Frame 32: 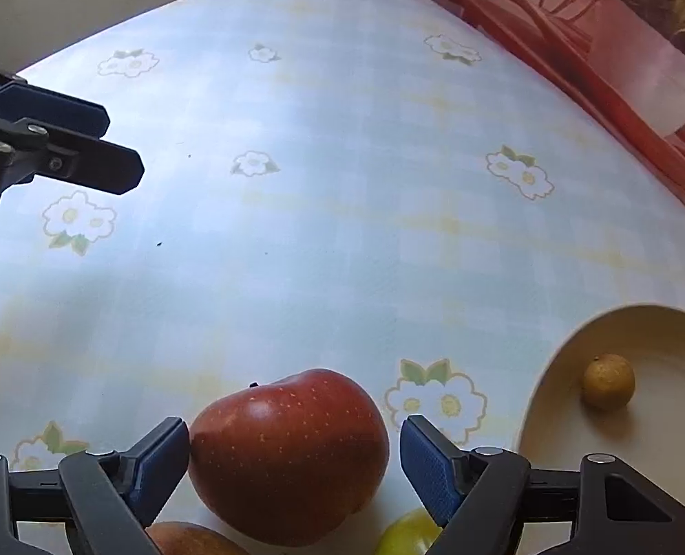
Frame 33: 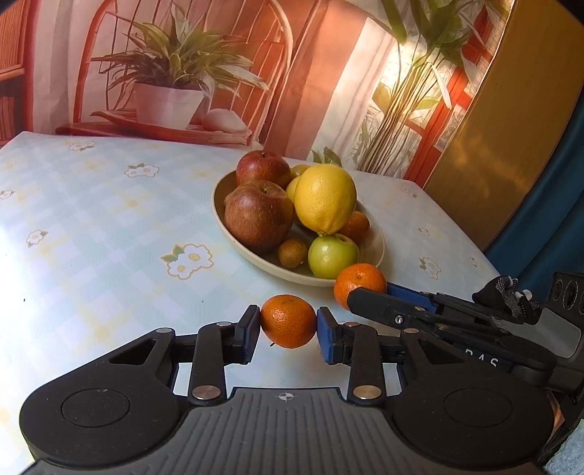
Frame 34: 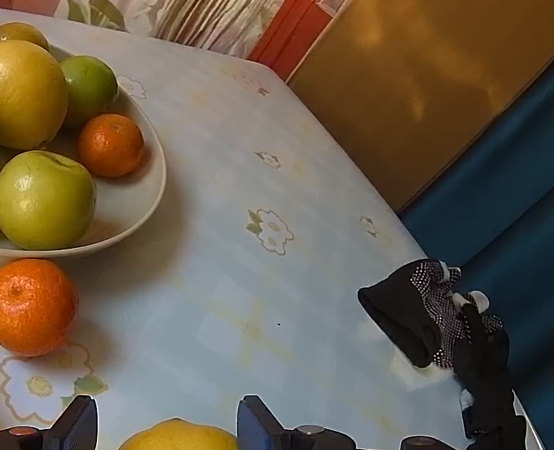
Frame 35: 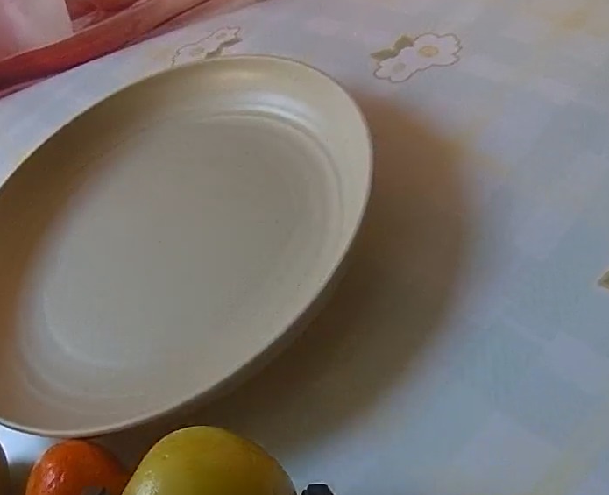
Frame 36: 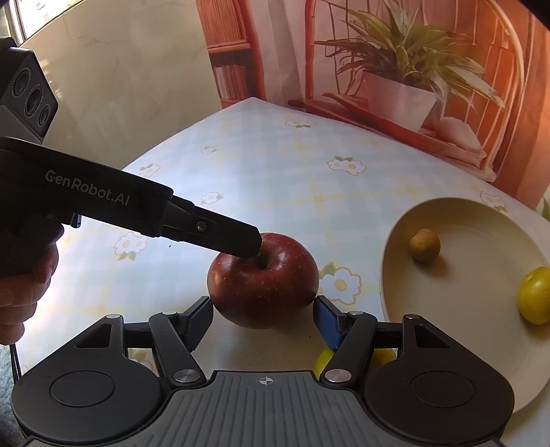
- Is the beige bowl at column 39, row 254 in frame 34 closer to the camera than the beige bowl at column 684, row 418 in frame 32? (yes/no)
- yes
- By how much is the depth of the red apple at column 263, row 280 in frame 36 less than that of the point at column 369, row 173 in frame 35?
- 107 mm
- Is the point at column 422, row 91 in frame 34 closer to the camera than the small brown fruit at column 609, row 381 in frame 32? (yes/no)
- no
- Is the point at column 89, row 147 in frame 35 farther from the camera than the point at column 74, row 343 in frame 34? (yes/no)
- yes
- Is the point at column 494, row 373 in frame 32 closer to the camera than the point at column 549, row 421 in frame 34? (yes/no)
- yes
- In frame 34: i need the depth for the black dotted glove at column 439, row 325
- roughly 388 mm
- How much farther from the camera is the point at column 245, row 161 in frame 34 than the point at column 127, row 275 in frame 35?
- 143 mm
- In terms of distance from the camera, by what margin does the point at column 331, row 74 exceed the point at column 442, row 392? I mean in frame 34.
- roughly 412 mm
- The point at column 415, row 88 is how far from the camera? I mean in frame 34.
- roughly 788 mm
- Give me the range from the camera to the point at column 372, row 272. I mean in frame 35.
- roughly 235 mm
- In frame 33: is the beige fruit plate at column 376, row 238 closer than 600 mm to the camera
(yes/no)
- yes
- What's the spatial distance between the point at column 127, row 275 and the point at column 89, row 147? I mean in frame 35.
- roughly 94 mm
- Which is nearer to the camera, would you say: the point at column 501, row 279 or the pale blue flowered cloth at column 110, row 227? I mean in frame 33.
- the pale blue flowered cloth at column 110, row 227
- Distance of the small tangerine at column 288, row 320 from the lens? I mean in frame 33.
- roughly 135 mm
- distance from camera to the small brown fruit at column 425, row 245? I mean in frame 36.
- roughly 170 mm
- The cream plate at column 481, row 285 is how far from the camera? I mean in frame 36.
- roughly 155 mm
